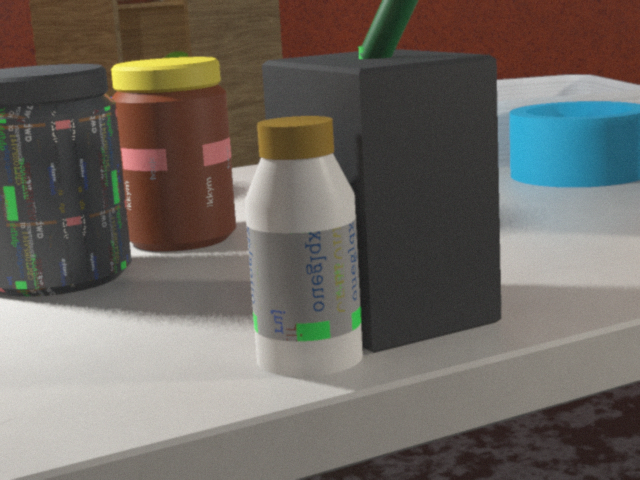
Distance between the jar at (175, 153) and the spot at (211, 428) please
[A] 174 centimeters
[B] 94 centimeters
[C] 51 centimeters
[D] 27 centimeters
[D] 27 centimeters
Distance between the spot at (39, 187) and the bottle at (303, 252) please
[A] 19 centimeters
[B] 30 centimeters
[A] 19 centimeters
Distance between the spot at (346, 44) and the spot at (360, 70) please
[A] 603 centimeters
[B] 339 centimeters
[B] 339 centimeters
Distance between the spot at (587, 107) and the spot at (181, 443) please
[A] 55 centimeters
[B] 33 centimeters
[A] 55 centimeters
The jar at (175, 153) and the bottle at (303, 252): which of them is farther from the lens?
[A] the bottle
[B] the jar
[B] the jar
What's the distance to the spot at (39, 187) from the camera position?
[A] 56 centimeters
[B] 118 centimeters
[A] 56 centimeters
